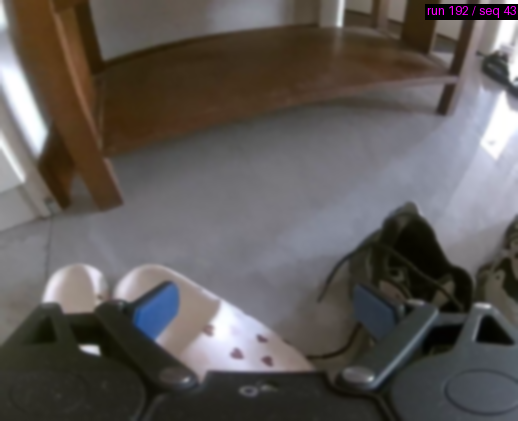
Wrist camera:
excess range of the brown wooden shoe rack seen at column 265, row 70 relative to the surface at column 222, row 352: 9.1 inches
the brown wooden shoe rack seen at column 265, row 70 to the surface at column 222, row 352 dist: 15.2 inches
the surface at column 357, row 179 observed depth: 16.3 inches
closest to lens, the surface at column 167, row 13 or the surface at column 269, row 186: The surface at column 269, row 186
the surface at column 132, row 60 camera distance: 20.9 inches
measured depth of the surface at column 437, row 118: 20.6 inches
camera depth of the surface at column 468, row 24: 14.9 inches
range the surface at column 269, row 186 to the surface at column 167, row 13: 17.7 inches
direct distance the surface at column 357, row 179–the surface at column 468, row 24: 14.5 inches
